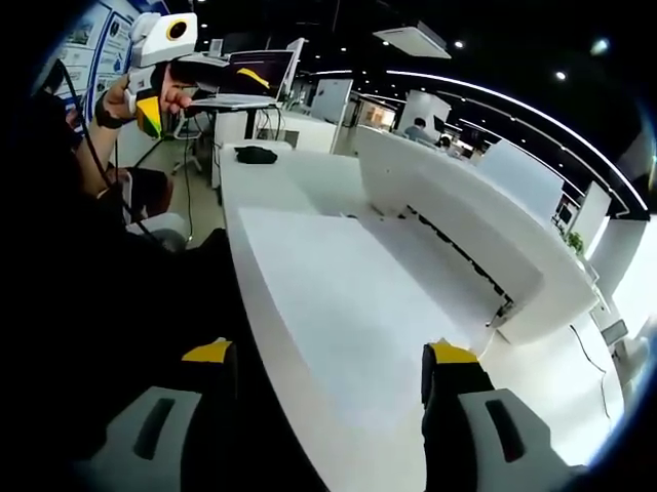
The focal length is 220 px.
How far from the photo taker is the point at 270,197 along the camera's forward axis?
33.9 centimetres

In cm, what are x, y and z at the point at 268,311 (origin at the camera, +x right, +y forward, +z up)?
(-5.2, 17.4, -5.4)

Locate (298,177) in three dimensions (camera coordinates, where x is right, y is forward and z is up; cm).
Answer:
(-6.6, 43.8, 14.9)

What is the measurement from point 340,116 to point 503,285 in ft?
8.364

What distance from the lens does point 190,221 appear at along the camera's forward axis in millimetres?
1365

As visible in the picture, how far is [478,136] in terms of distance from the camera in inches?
103.08

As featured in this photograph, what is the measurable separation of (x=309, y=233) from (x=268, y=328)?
10.2 centimetres

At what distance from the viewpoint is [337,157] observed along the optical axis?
686 mm

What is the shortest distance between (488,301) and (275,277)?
280 millimetres

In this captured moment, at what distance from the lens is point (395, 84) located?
410.9 cm

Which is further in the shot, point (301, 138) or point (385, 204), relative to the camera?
point (301, 138)

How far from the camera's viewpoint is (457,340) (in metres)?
0.155

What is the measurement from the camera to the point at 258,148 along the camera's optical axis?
480 millimetres

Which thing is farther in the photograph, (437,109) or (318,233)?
(437,109)

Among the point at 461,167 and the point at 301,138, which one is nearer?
the point at 461,167

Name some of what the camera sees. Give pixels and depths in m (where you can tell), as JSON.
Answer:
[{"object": "table", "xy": [261, 196], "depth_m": 0.333}, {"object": "paper", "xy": [334, 292], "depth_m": 0.164}, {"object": "laptop", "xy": [249, 77]}]

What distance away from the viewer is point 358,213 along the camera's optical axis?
36.7 cm

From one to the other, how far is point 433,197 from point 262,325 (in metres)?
0.273
